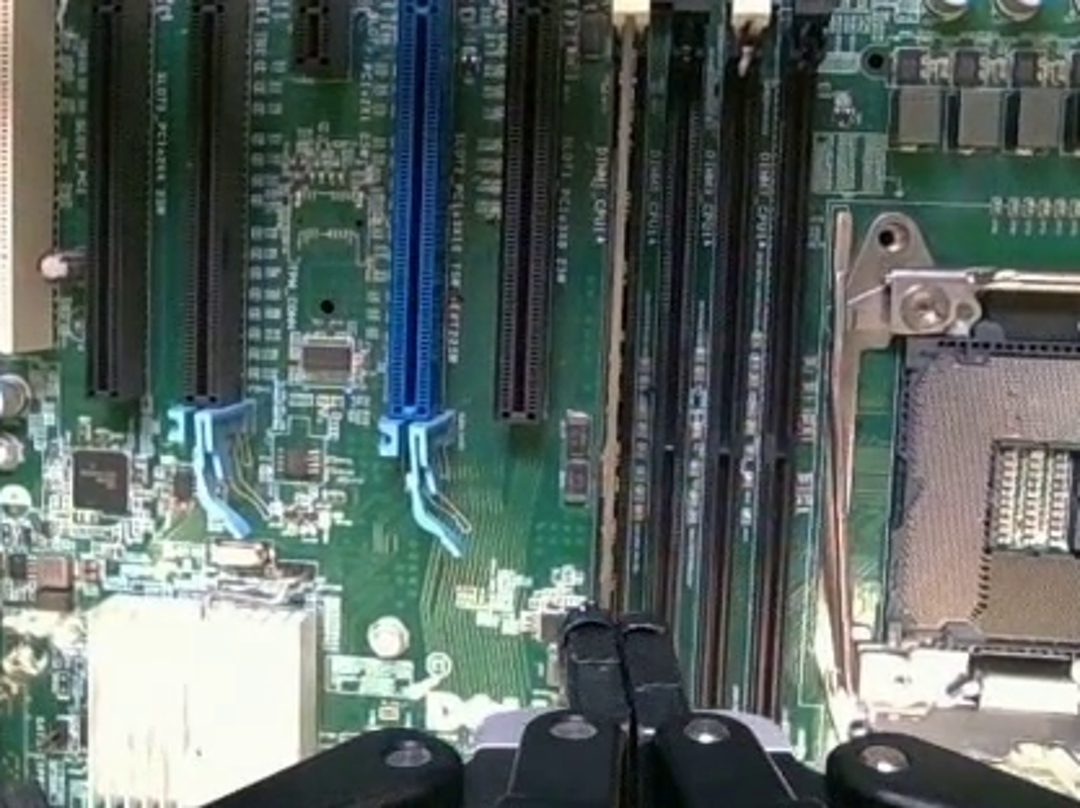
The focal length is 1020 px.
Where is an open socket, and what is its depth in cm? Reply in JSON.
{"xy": [1045, 488], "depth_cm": 18.8}
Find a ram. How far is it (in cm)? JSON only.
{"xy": [620, 332], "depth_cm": 19.3}
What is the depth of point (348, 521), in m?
0.204
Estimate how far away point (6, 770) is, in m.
0.216
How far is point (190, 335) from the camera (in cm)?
19.9
